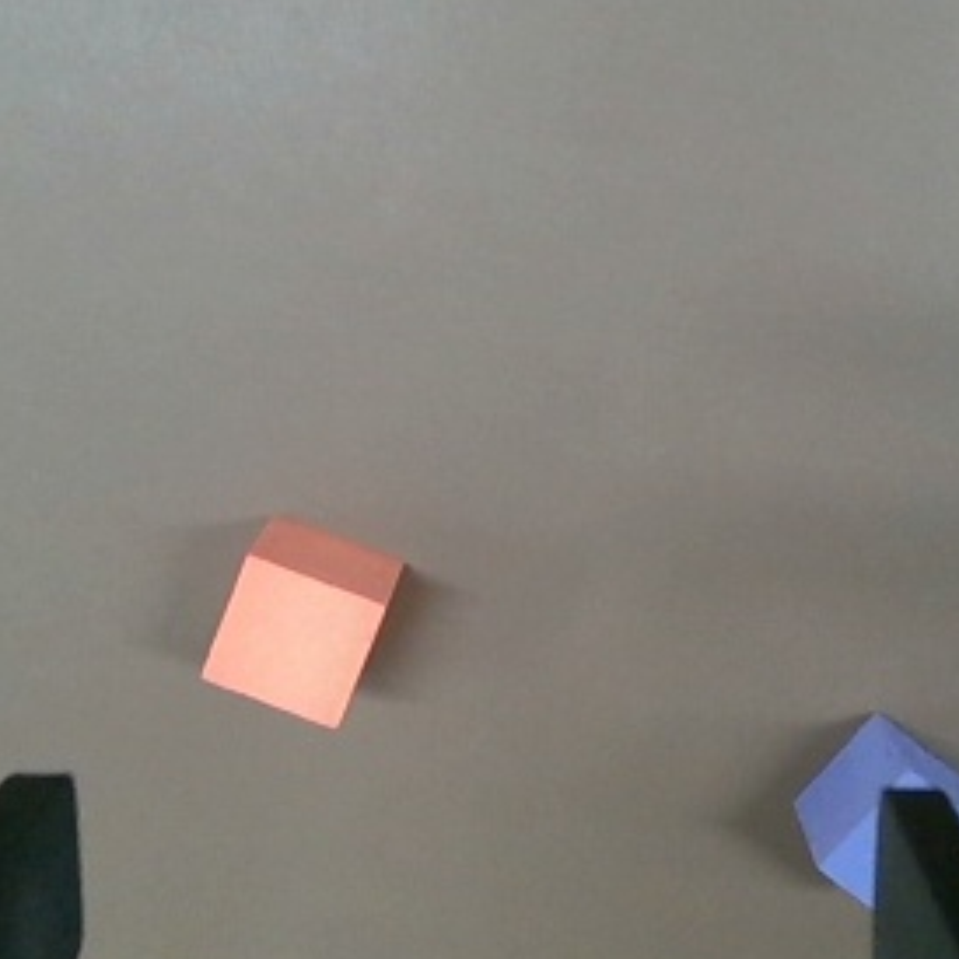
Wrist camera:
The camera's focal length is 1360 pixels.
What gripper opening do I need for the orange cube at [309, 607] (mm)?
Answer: Maybe 61mm.
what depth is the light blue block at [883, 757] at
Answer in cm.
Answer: It's about 60.3cm away.
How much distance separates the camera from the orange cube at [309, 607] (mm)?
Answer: About 565mm.
